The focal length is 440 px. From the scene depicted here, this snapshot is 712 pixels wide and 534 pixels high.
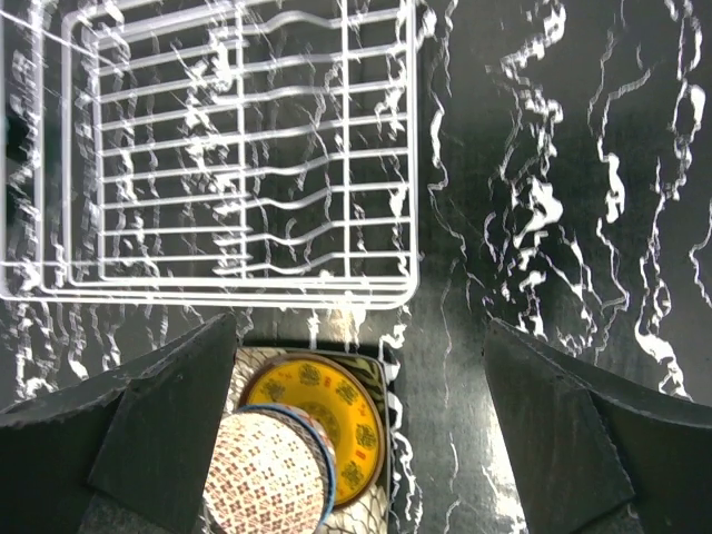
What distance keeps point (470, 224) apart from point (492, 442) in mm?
191

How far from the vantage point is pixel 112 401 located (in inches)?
3.10

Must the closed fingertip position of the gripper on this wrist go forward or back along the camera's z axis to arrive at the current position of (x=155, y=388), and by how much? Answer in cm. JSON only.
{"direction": "back", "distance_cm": 5.7}

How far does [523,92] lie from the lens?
14.48 inches

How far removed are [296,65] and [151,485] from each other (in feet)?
1.397

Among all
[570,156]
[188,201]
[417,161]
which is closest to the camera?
[570,156]

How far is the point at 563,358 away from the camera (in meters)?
0.102

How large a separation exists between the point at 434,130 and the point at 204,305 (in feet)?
0.972

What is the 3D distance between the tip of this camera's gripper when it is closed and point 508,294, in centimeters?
25.8

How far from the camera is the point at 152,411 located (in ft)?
0.300

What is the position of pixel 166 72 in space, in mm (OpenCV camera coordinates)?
(-217, -223, 483)

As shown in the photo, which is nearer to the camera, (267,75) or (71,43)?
(267,75)

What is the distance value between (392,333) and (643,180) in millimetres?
242

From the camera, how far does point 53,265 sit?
538mm

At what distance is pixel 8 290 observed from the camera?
563mm

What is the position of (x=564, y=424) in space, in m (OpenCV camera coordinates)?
(0.042, 0.031, 0.088)

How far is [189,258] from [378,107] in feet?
0.839

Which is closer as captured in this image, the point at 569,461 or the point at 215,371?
the point at 569,461

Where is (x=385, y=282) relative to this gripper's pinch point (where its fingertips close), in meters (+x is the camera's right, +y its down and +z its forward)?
(0.025, -0.010, 0.257)

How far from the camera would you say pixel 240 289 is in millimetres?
454

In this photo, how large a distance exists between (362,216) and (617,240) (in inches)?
8.55

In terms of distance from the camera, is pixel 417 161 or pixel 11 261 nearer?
pixel 417 161

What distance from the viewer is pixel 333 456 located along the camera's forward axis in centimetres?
35.3

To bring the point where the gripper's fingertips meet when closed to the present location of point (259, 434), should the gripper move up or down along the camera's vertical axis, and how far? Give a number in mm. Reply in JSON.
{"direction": "down", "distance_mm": 108}

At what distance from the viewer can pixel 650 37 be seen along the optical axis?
33.9 centimetres

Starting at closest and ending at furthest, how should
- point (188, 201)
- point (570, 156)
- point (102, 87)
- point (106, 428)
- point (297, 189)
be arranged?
point (106, 428)
point (570, 156)
point (297, 189)
point (188, 201)
point (102, 87)

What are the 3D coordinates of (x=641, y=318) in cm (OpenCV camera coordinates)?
(22.2, 3.7, 34.1)
